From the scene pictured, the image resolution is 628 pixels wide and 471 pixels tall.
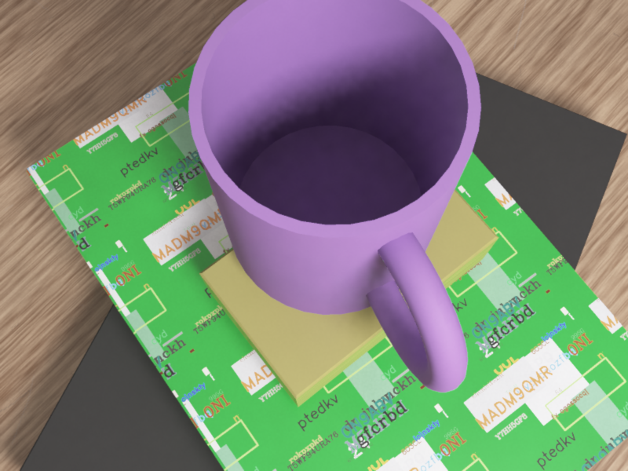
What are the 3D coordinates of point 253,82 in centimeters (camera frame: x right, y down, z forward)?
(-1.8, -4.4, 22.2)

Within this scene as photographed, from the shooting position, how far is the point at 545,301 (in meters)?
0.284

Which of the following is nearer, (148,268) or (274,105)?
(274,105)

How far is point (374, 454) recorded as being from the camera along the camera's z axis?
0.877 feet

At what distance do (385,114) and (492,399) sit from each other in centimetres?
10.8

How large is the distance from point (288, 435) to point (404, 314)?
72 millimetres

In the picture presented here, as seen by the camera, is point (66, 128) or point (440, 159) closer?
point (440, 159)

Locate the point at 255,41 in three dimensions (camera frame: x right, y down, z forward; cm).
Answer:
(-1.6, -5.2, 20.4)

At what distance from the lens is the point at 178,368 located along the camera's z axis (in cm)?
27.7

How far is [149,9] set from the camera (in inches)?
15.19

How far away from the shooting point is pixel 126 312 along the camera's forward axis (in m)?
0.283

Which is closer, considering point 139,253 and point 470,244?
point 470,244

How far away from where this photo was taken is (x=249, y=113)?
9.23 inches

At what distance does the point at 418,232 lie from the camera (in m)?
0.194

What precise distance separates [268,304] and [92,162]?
0.328ft

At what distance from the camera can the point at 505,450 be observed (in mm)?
268

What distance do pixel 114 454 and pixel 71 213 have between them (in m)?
0.093
